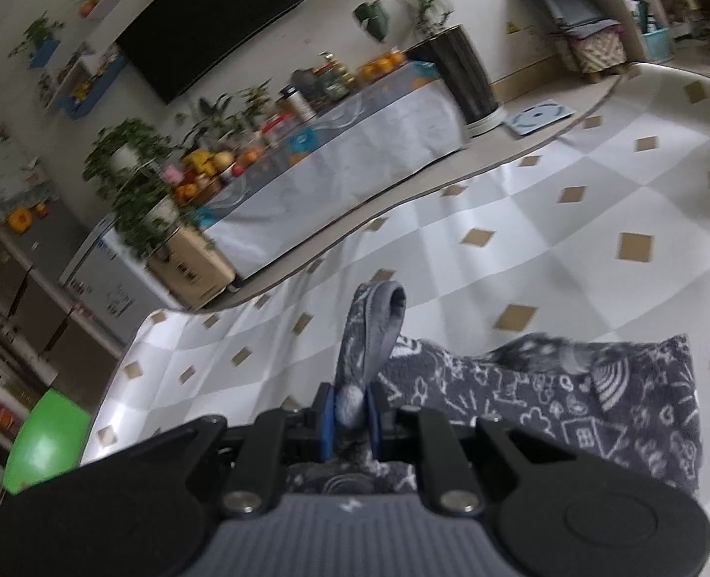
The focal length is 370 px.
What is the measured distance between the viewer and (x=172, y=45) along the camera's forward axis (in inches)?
52.51

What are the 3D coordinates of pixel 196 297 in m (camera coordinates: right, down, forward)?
(-0.758, 0.038, 1.655)

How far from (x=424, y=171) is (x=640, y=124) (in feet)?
3.384

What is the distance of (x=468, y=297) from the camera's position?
0.458 metres

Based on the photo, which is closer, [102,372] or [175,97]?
[175,97]

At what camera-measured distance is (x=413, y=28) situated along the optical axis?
133.4 cm

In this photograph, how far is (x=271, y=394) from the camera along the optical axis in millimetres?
563

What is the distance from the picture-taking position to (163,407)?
2.275ft

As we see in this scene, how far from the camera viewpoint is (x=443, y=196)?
683mm

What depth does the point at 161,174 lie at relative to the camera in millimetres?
1566

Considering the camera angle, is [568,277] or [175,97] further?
[175,97]

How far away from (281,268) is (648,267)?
1.388 meters

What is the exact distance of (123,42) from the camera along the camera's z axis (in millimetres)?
1281

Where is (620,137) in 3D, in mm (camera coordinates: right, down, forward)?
(455, -266, 473)

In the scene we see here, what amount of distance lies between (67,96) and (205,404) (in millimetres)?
2036

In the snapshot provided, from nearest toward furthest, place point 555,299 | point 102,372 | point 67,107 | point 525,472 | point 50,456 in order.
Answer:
point 525,472, point 555,299, point 50,456, point 67,107, point 102,372

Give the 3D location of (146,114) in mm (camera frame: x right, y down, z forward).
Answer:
(-1090, -932, 1564)

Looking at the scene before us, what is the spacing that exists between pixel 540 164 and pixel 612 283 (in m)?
0.367

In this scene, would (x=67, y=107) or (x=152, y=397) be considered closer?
(x=152, y=397)

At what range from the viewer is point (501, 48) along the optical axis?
1.396 meters

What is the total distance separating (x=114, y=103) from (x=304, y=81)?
1.077 meters

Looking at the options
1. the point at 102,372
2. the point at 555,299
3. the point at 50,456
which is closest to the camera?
the point at 555,299

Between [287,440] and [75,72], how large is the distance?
2.302 m
